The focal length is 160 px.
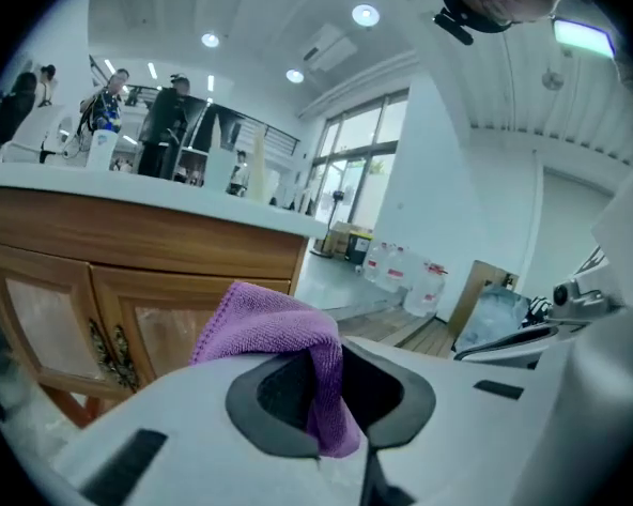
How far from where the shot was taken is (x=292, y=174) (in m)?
5.974

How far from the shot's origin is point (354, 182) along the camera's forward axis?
3.891m

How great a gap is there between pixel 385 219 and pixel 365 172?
64.98 inches

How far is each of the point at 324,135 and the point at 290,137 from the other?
145.4 cm

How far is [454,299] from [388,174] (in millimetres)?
2743

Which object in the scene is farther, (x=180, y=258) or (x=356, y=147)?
(x=356, y=147)

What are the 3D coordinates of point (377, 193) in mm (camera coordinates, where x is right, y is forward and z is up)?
(1344, 3307, 1328)

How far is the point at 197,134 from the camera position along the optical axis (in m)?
0.958

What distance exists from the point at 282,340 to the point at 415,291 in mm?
1789

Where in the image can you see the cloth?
(286, 325)

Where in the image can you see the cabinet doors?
(107, 313)

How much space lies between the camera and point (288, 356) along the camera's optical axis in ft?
0.225

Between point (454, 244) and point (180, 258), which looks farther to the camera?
point (454, 244)

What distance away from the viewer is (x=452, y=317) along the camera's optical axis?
1588 millimetres

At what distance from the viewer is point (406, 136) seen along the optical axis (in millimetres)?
2417

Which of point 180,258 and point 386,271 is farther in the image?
point 386,271

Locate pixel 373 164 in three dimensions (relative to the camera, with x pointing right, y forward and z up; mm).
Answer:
(1355, 3478, 2144)

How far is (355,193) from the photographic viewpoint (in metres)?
3.779

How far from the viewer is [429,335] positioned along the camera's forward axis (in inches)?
50.48
